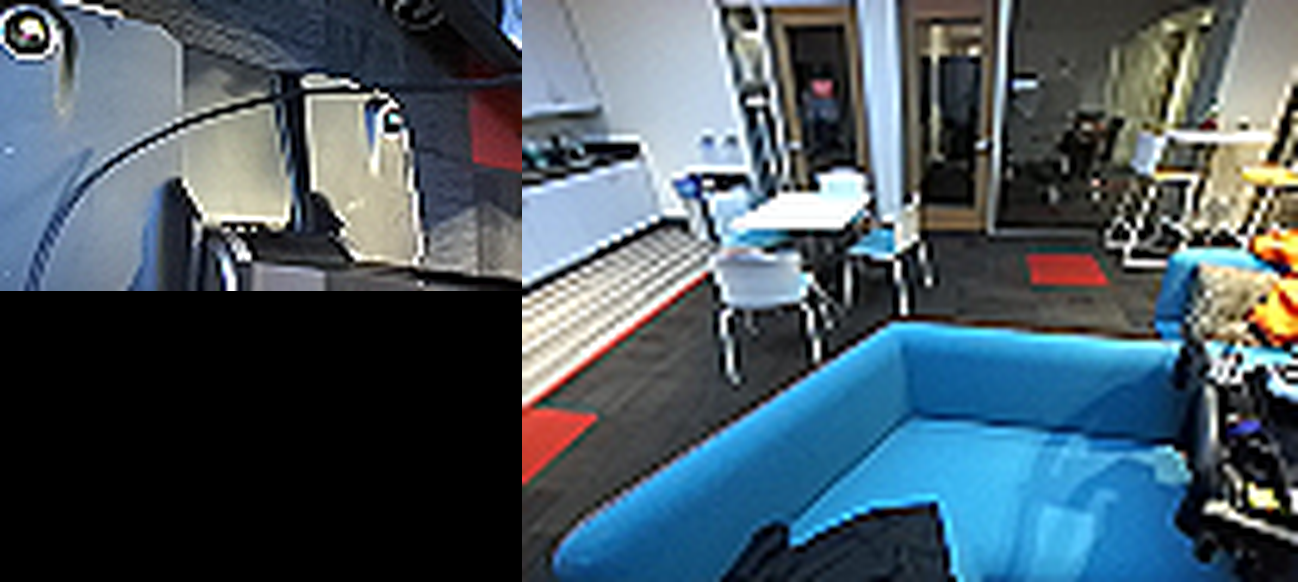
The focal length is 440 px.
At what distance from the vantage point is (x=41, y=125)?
1.373 feet

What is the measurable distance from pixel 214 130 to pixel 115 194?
0.534 ft

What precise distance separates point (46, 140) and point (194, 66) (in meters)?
0.22

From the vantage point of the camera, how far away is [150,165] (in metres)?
0.48

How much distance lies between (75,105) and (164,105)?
0.322 ft

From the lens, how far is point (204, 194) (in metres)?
0.53

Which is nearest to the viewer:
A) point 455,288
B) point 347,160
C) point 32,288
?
point 455,288

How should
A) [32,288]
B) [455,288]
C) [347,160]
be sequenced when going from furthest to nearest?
[347,160] > [32,288] > [455,288]

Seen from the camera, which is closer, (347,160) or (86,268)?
(86,268)

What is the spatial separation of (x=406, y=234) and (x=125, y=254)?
45.5cm

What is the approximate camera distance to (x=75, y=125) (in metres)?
0.44

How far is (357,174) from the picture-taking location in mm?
667

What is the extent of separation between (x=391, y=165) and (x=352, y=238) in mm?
160

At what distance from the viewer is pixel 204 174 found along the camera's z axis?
538 millimetres

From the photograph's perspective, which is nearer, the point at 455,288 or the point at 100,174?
the point at 455,288

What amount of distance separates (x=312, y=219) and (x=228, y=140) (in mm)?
154

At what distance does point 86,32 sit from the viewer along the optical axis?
1.529ft

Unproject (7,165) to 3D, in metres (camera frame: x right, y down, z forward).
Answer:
(-0.230, 0.018, 0.394)

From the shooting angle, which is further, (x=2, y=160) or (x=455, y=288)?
(x=2, y=160)

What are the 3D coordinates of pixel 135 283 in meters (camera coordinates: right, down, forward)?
(-0.125, 0.137, 0.435)

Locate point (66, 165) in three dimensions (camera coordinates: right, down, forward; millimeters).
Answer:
(-190, 19, 425)

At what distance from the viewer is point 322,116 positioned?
2.144ft

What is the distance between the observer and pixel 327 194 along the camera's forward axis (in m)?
0.62
